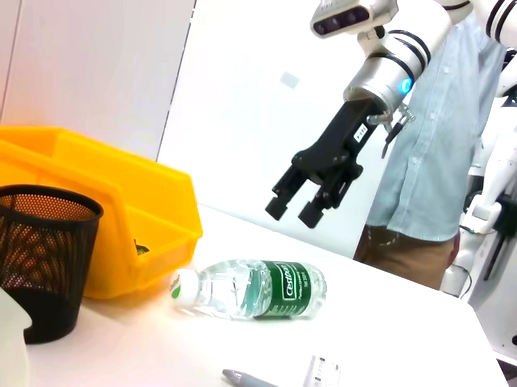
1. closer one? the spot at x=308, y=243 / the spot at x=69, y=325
the spot at x=69, y=325
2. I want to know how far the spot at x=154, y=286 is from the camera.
541 mm
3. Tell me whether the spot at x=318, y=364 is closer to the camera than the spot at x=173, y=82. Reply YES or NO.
YES
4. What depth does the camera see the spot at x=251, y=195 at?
907 mm
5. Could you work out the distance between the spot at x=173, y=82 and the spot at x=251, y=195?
248 mm
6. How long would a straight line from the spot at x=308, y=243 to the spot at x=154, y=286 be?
417 mm
